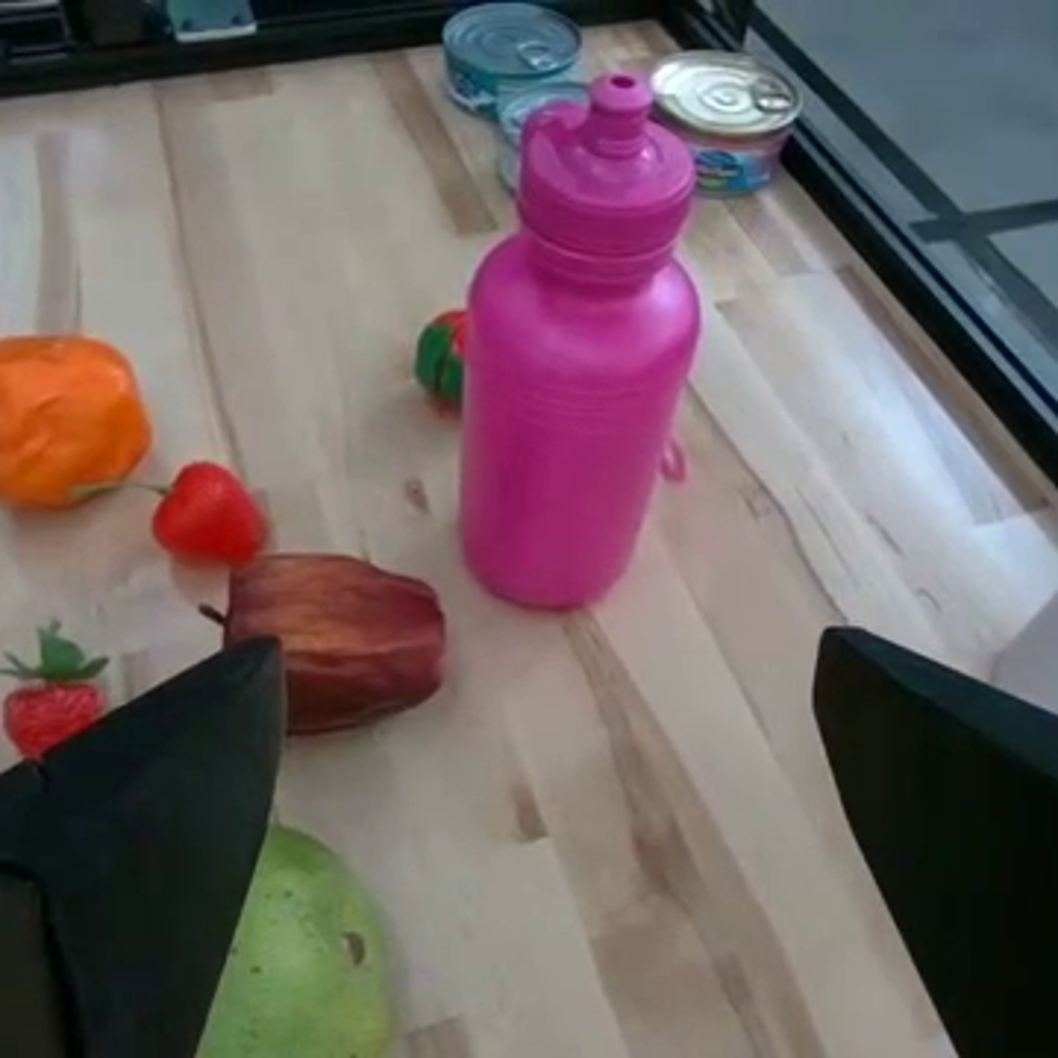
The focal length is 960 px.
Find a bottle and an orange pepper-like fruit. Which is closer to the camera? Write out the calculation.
Bottle: pixel (583, 295), depth ≈ 26.5 cm
Orange pepper-like fruit: pixel (48, 412), depth ≈ 35.8 cm
Depths: 26.5 < 35.8
Closer to the camera: bottle
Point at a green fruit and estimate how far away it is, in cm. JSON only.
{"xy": [301, 1000], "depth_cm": 23.3}
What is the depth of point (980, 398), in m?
0.459
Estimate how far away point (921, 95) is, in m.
2.317
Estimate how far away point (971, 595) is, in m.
0.391
